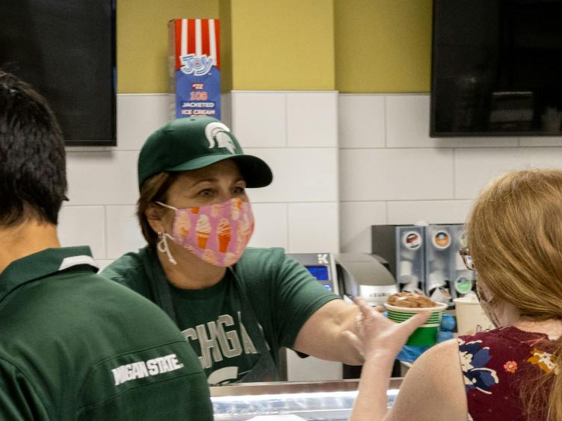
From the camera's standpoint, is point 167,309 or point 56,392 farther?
point 167,309

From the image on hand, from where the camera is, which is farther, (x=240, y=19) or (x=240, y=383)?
(x=240, y=19)

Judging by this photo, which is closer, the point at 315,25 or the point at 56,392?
the point at 56,392

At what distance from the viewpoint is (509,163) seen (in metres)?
5.19

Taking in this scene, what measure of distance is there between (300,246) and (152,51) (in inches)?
34.9

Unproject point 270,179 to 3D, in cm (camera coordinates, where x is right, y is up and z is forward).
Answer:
(-2, 6, 247)

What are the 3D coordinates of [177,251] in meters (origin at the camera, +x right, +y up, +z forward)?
(-0.19, -0.08, 2.52)

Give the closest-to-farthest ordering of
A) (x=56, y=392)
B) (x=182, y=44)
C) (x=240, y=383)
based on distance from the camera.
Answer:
(x=56, y=392) < (x=240, y=383) < (x=182, y=44)

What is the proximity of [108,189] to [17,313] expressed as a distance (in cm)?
363

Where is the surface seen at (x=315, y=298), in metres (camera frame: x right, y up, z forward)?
(0.07, -0.17, 2.62)

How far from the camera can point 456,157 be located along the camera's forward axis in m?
5.15

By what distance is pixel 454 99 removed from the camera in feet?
16.5

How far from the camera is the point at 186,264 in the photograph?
8.31 feet

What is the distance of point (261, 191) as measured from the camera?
475 centimetres

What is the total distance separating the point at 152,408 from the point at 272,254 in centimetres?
134

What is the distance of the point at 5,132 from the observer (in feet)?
4.56

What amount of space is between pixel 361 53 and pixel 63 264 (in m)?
3.83

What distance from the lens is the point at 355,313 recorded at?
256 cm

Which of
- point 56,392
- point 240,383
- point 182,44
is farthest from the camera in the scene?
point 182,44

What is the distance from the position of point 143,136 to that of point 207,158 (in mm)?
2577

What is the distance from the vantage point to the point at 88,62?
480cm

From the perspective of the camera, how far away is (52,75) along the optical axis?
4.79 metres

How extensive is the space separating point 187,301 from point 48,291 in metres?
1.22
